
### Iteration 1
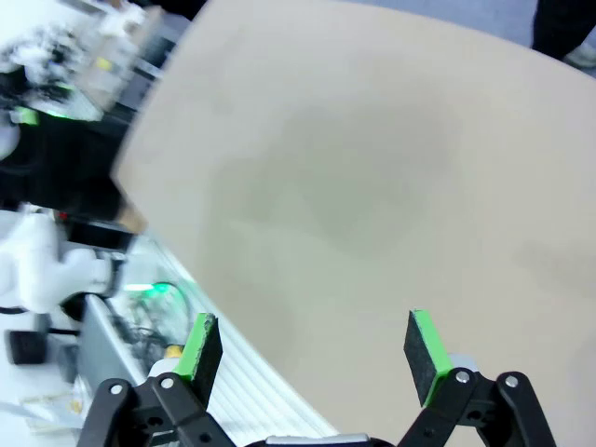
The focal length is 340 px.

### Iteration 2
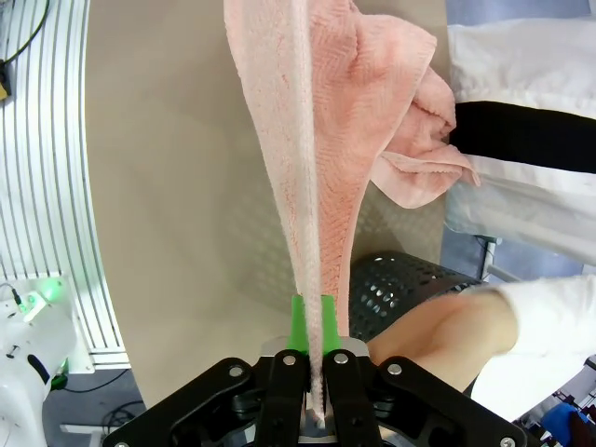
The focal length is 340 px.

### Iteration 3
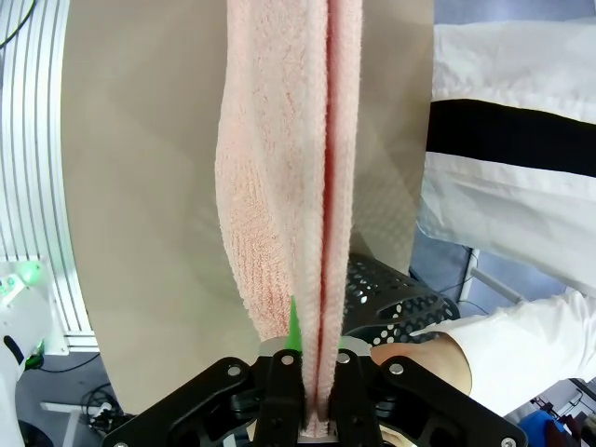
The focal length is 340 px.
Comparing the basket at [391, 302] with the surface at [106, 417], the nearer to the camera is the basket at [391, 302].
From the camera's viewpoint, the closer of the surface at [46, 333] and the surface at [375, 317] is the surface at [375, 317].
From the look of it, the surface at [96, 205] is 0.44 m from the camera.
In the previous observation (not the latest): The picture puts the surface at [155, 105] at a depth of 0.42 m.
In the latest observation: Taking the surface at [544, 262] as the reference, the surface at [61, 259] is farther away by 0.17 m.
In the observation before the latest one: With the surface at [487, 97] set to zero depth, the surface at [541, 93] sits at -0.09 m.
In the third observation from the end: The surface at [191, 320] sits 0.79 m from the camera.
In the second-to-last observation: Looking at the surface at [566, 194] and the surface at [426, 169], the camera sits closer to the surface at [566, 194].
